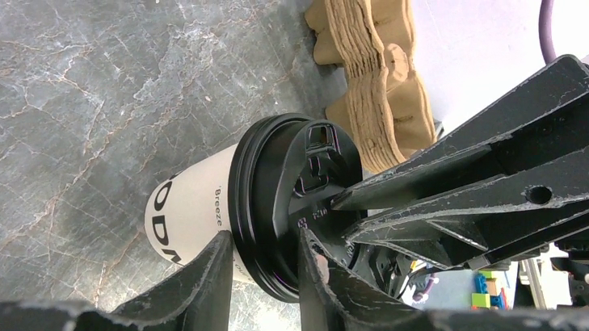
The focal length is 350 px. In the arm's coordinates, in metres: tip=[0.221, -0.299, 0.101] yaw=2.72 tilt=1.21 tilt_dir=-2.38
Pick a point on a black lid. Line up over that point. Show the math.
Black lid: pixel (296, 157)
Going straight down, the gripper lands at: (151, 244)
Gap right in the image ≈ 0.001 m
Gap up in the image ≈ 0.032 m
Image right, in the arm's axes = (cos(yaw), sin(yaw)) = (cos(2.72), sin(2.72)) = (-0.912, 0.409)
Image up, in the arm's axes = (-sin(yaw), cos(yaw)) = (-0.409, -0.912)
Move = gap right × image right + gap up × image up = 0.001 × (-0.912, 0.409) + 0.032 × (-0.409, -0.912) = (-0.014, -0.029) m
Goal = tip + move = (0.221, -0.299) + (-0.014, -0.029) = (0.207, -0.328) m
Length of the move = √((-0.014)² + (-0.029)²) = 0.032 m
Lined up before moving (within 0.02 m)? 0.032 ≥ 0.02, so no
